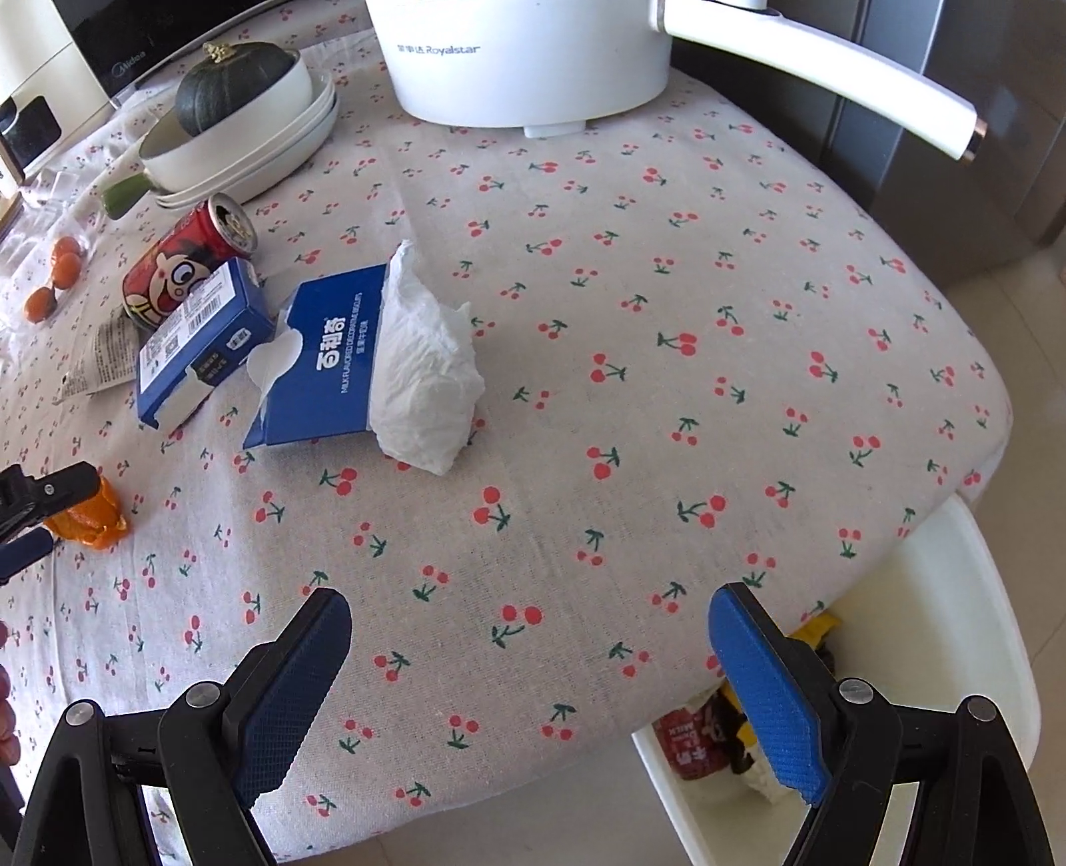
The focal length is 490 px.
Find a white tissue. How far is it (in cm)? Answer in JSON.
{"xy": [427, 383], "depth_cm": 15.2}
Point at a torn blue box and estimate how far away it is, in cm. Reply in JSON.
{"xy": [312, 374], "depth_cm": 18.4}
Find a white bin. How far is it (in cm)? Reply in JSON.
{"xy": [931, 629], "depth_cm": 23.6}
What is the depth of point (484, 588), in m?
0.164
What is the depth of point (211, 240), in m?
0.212
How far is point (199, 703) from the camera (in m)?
0.063
